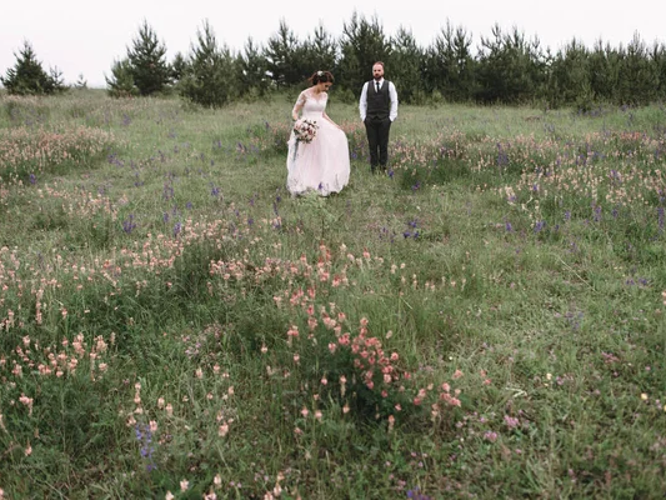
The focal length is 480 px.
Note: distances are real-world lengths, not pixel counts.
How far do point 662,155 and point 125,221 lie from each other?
8427mm

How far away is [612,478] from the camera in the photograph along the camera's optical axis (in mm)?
2295

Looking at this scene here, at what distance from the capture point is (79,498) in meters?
2.50

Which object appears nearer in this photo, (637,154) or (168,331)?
(168,331)

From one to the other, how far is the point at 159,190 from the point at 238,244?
406 cm

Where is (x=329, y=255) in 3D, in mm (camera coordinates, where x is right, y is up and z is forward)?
(-34, -51, 4387)

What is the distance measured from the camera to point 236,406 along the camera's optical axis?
2990 millimetres

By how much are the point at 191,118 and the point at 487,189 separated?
479 inches

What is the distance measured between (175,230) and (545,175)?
5614 millimetres

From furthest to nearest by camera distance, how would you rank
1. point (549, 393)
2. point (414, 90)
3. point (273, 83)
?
point (273, 83)
point (414, 90)
point (549, 393)

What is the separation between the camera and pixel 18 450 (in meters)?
2.66

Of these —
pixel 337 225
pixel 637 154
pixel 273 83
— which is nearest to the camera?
pixel 337 225

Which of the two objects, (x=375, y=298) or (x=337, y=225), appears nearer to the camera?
(x=375, y=298)

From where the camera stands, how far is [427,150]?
944cm

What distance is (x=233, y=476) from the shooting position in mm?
2481

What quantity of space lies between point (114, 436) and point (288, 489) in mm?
1139

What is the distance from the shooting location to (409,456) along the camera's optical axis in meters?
2.57

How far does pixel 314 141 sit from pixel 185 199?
231 cm

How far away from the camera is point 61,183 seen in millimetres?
8855

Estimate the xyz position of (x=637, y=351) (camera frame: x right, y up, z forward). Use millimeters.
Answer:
(1959, -654, 3069)

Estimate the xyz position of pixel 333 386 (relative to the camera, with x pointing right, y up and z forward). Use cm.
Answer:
(0, -81, 284)

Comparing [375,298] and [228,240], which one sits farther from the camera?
[228,240]

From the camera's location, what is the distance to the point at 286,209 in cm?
697
